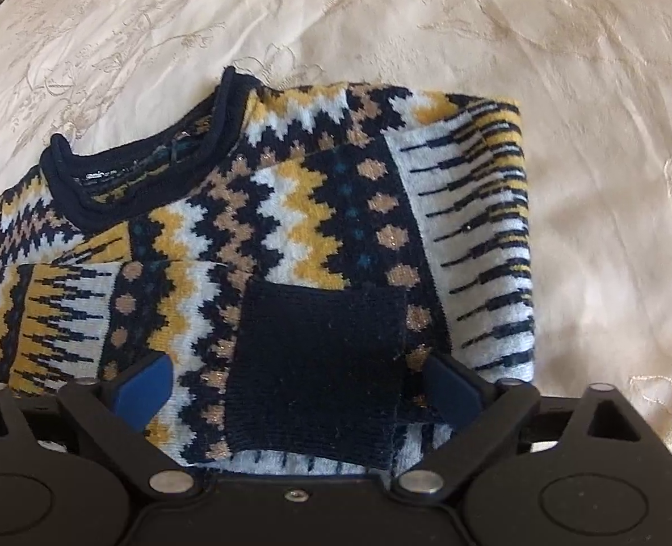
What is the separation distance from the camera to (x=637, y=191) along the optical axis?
0.148 metres

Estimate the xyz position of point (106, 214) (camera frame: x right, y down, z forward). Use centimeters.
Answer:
(-14.3, -3.7, 23.5)

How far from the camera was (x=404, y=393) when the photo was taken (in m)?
0.145

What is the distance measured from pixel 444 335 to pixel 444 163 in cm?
7.5

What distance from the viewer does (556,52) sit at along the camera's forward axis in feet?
0.572

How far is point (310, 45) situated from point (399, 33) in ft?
0.186

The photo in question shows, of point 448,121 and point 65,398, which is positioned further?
point 448,121

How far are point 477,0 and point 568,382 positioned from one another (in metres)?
0.211

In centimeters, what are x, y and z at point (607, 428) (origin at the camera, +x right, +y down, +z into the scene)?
(5.9, 3.3, 7.3)

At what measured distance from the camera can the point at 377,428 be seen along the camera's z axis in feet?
0.471

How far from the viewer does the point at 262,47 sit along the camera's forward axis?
0.247 metres

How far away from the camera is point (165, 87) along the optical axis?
0.263m

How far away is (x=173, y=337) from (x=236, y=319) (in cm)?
3.2

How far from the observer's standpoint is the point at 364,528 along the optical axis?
4.9 centimetres

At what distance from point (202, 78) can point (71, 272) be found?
6.04 inches

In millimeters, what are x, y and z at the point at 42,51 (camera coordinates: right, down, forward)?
(-375, -288, 394)

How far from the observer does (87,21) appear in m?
0.384

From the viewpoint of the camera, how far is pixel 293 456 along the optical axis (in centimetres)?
14.9

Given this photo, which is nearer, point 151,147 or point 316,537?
point 316,537

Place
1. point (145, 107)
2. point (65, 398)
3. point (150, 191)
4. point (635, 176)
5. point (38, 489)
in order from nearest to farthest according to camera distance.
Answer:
1. point (38, 489)
2. point (65, 398)
3. point (635, 176)
4. point (150, 191)
5. point (145, 107)

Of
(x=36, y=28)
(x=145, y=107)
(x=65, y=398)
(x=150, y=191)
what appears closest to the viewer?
(x=65, y=398)

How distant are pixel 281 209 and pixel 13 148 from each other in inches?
12.73
